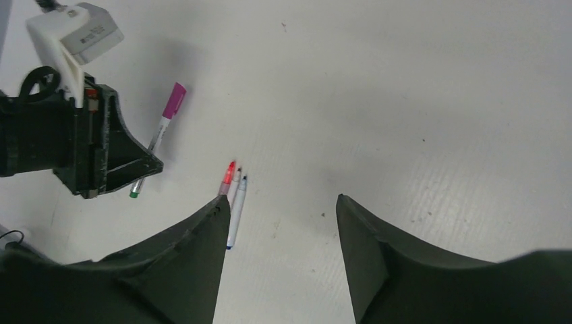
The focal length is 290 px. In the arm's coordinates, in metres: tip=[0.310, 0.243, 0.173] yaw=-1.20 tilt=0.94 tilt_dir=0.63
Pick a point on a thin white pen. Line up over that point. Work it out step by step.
Thin white pen: at (241, 192)
Spot straight below the gripper: (337, 184)
Offset right in the image: about -0.109 m
Offset up in the image: about -0.010 m
Image right, in the arm's axes = (cos(yaw), sin(yaw)) = (cos(-1.20), sin(-1.20)) = (0.362, -0.932)
Image up, in the arm's axes = (-sin(yaw), cos(yaw)) = (0.932, 0.362)
Move = offset right * image right + offset up * image up = -0.109 * (0.362, -0.932) + (-0.010) * (0.932, 0.362) = (-0.049, 0.098) m
Goal = tip + move = (0.310, 0.243) + (-0.049, 0.098) = (0.261, 0.341) m
Length of the move = sqrt((-0.049)^2 + 0.098^2) = 0.110 m
Lined up before the move (within 0.02 m)? 0.110 >= 0.02, so no
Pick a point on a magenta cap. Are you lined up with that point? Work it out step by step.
Magenta cap: at (179, 91)
Spot straight below the gripper: (337, 184)
Offset right in the image: about -0.183 m
Offset up in the image: about 0.109 m
Image right, in the arm's axes = (cos(yaw), sin(yaw)) = (cos(-1.20), sin(-1.20)) = (0.362, -0.932)
Image up, in the arm's axes = (-sin(yaw), cos(yaw)) = (0.932, 0.362)
Move = offset right * image right + offset up * image up = -0.183 * (0.362, -0.932) + 0.109 * (0.932, 0.362) = (0.035, 0.210) m
Goal = tip + move = (0.310, 0.243) + (0.035, 0.210) = (0.345, 0.453) m
Length of the move = sqrt(0.035^2 + 0.210^2) = 0.213 m
Lined up (within 0.02 m)? 0.213 >= 0.02, so no
